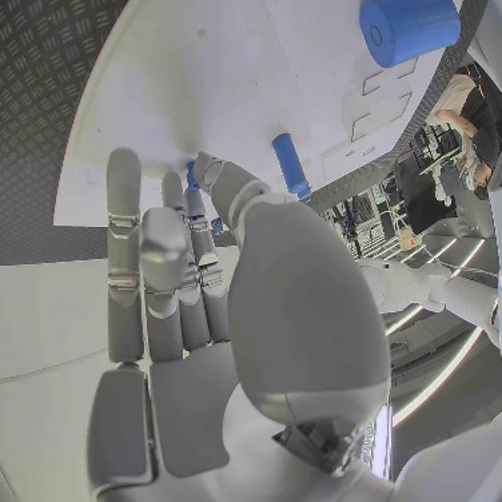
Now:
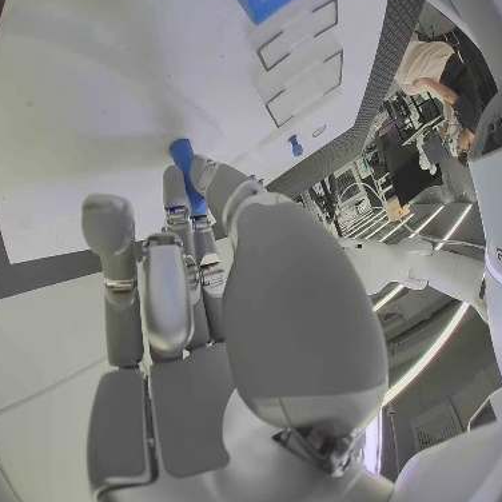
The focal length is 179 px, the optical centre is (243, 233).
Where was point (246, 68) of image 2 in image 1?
[346, 87]
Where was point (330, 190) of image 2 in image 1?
[352, 210]
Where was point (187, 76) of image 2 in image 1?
[307, 78]
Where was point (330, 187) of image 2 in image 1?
[352, 208]
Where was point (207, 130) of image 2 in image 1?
[298, 130]
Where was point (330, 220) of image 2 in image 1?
[351, 239]
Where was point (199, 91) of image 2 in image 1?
[309, 94]
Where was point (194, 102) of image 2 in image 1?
[301, 102]
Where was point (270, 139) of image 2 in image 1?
[332, 151]
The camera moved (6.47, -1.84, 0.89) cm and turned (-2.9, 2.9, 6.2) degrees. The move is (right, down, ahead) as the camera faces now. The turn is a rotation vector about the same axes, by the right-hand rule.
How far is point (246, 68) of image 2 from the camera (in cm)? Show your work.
In image 1: (346, 87)
Lens distortion: too large to triangulate
Estimated depth: about 10.2 cm
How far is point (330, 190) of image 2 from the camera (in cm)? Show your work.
In image 1: (352, 210)
Lens distortion: too large to triangulate
Estimated depth: about 80.6 cm
